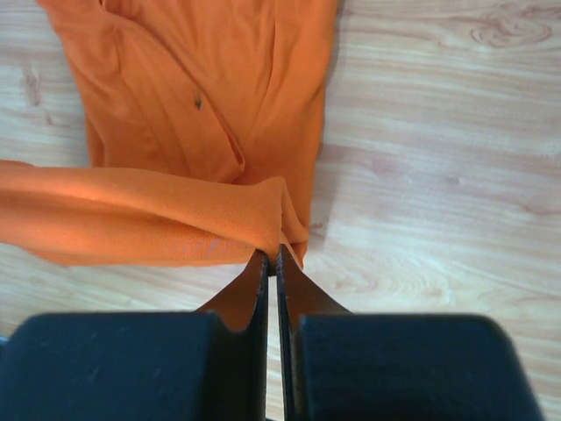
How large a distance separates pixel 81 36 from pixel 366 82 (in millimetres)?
221

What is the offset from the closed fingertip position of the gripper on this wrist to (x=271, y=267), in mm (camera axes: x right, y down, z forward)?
(-1, 0, -30)

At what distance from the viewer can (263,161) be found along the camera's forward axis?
0.261 metres

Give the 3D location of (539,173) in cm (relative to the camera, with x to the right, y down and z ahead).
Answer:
(18.1, -2.5, 23.1)

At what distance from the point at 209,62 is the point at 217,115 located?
0.038m

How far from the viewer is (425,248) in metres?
0.261

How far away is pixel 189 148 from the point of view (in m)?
0.267

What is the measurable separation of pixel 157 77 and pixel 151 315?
259mm

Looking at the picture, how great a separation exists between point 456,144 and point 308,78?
0.114 meters

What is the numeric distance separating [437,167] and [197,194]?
0.591ft

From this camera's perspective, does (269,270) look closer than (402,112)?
Yes

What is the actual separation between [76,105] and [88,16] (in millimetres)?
79

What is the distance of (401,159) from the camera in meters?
0.250

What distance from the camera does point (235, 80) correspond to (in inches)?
9.71

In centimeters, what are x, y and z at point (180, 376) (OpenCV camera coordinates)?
(-0.9, 1.5, 3.0)

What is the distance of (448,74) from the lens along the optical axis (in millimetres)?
230

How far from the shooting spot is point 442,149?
0.794ft

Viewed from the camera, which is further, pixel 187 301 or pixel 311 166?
pixel 187 301

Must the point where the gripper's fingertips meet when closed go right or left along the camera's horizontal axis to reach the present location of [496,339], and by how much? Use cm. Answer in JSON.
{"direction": "right", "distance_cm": 2.2}

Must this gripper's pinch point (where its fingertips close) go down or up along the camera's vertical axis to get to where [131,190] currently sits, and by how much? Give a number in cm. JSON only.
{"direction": "up", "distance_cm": 2.9}

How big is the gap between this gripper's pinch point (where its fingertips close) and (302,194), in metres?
0.118

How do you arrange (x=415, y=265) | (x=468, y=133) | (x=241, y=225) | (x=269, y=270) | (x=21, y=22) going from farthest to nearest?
(x=21, y=22)
(x=415, y=265)
(x=468, y=133)
(x=241, y=225)
(x=269, y=270)

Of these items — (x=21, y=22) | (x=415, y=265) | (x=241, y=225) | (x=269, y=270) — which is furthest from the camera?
(x=21, y=22)

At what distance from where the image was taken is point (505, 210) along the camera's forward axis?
24.2 cm

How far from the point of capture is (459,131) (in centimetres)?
23.7

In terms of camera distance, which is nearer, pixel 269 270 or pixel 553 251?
pixel 269 270

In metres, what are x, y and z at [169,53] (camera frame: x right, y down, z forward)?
(-0.079, -0.115, 0.250)
